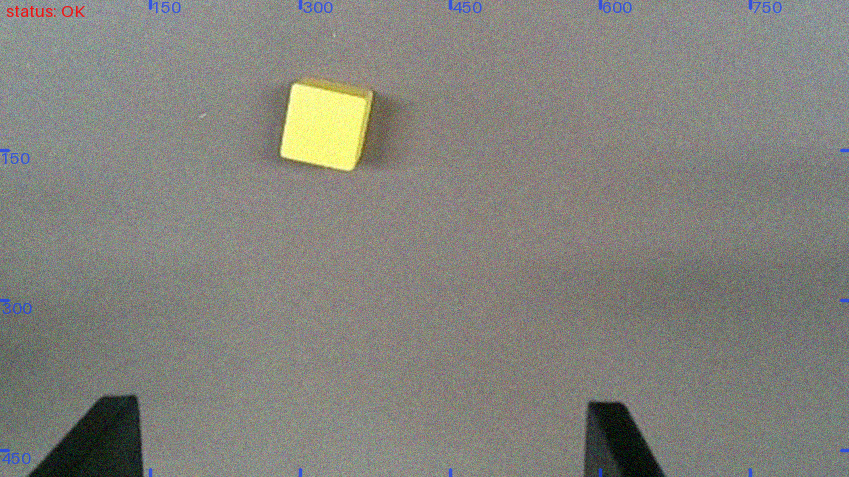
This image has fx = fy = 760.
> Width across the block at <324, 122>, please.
about 53 mm
